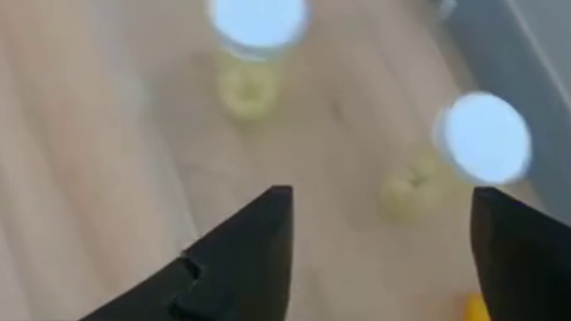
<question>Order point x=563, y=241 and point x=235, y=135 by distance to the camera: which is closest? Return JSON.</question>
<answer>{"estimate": "point x=563, y=241"}</answer>
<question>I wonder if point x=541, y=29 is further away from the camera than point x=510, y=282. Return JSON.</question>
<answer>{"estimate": true}</answer>
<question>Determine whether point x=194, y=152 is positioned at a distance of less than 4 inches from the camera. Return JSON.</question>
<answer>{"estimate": false}</answer>
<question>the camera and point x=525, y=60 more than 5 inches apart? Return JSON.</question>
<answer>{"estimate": true}</answer>
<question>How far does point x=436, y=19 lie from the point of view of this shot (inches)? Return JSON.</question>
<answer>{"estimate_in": 9.5}</answer>
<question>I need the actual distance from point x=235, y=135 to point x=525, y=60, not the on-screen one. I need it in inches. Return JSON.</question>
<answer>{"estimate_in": 5.2}</answer>
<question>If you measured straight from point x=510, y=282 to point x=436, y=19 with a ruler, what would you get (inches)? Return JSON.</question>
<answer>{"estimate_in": 7.0}</answer>
